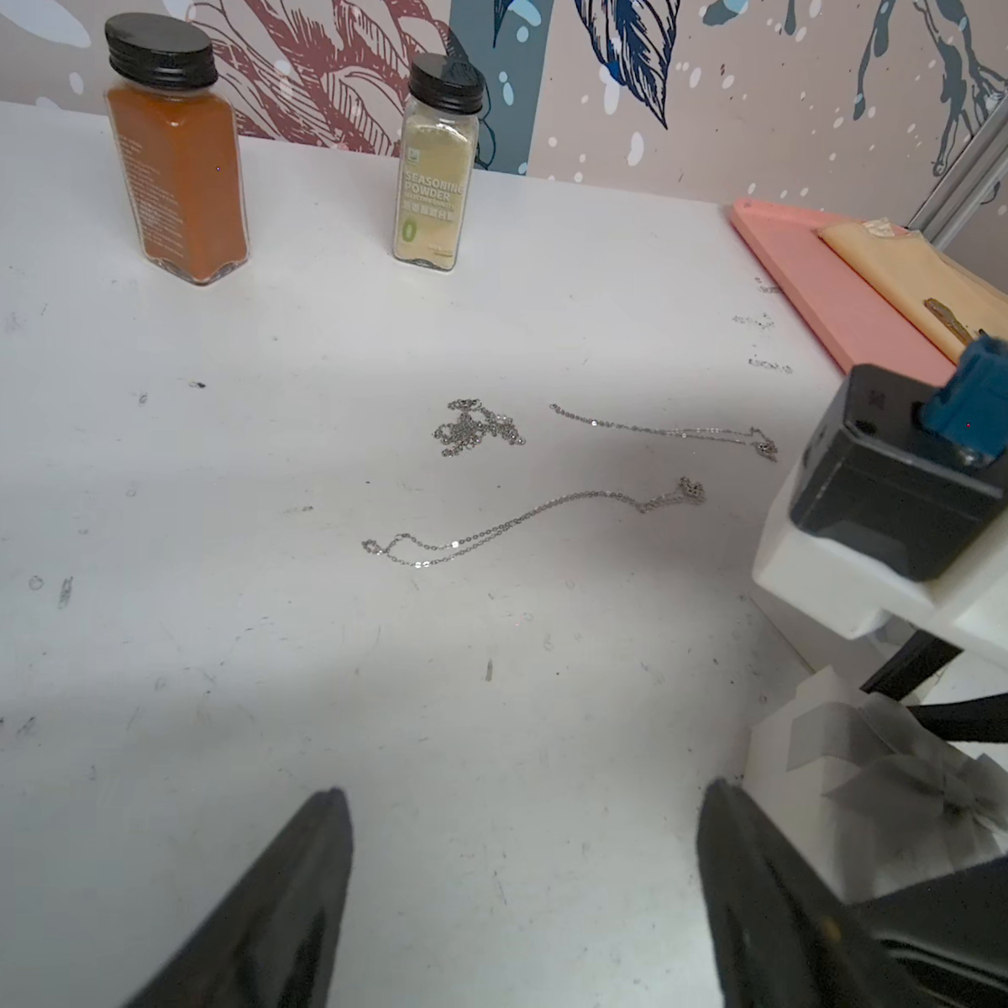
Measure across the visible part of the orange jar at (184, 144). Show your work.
Physical span ≈ 5.6 cm
Endpoints: (121, 159), (236, 132)
Span in pixels = √((236 - 121)² + (159 - 132)²) = 118 px
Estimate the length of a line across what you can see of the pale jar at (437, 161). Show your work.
Physical span ≈ 4.2 cm
Endpoints: (400, 156), (471, 166)
Span in pixels = √((471 - 400)² + (166 - 156)²) = 72 px
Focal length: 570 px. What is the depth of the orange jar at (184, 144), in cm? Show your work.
Distance from the camera = focal length × physical span / span in pixels = 570 × 5.6 / 118 = 27.1 cm
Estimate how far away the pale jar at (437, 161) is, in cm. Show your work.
Distance from the camera = focal length × physical span / span in pixels = 570 × 4.2 / 72 = 33.2 cm
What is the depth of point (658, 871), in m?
0.20
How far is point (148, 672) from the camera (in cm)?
19.8
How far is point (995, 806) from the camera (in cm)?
17.8
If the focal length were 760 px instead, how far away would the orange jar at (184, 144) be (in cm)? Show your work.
Distance from the camera = focal length × physical span / span in pixels = 760 × 5.6 / 118 = 36.1 cm
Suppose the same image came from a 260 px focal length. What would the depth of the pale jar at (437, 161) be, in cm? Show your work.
Distance from the camera = focal length × physical span / span in pixels = 260 × 4.2 / 72 = 15.2 cm
